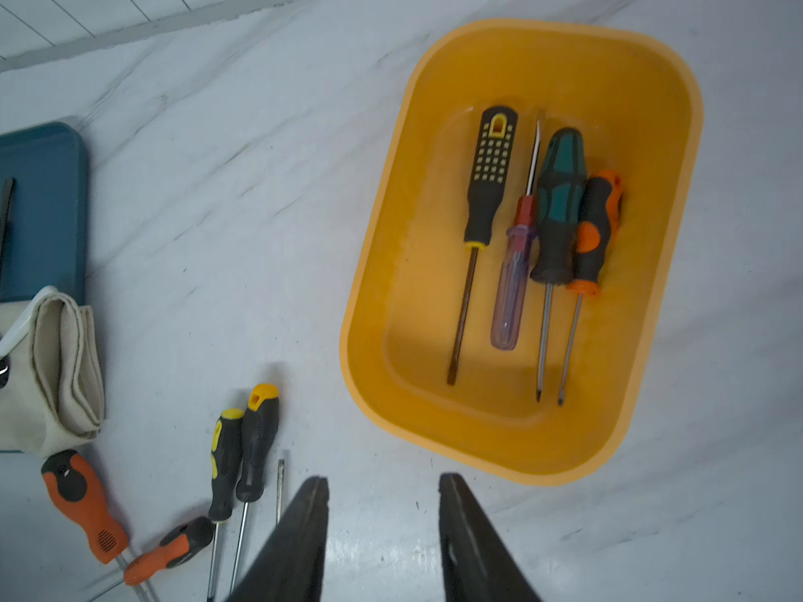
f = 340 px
Operator: For pointing straight at the flat-blade screwdriver at (498,120), is the needed shift up or down in the camera frame?
Robot: Up.
Operator: Forward distance along the tool axis, fingertips to the flat-blade screwdriver at (498,120)?
Robot: Approx. 197 millimeters.
Operator: How far laterally do the gripper fingers have to travel to be aligned with the flat-blade screwdriver at (498,120)?
Robot: Right 76 millimeters.
Operator: my fingertips and the cloth at (40,417), less than 300 millimeters apart? (yes/no)
Robot: No.
